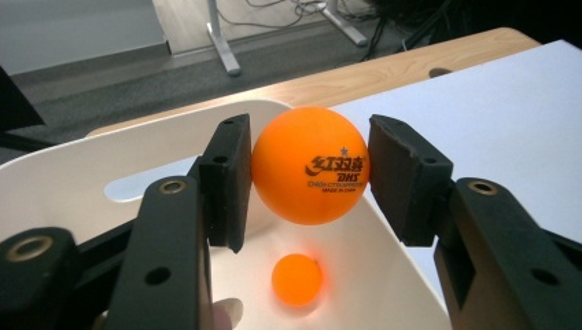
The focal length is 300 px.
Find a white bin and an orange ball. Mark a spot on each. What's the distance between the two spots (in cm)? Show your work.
White bin: pixel (62, 180), depth ≈ 17.4 cm
Orange ball: pixel (310, 165), depth ≈ 9.8 cm
Gap in the image plane ≈ 14.1 cm
Depth gap = 17.4 - 9.8 = 7.6 cm
Distance = √(gap in the image plane² + depth gap²) = √(14.1² + 7.6²) = 16.0 cm
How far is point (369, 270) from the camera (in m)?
0.165
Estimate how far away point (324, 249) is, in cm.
22.5
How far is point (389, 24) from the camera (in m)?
1.967
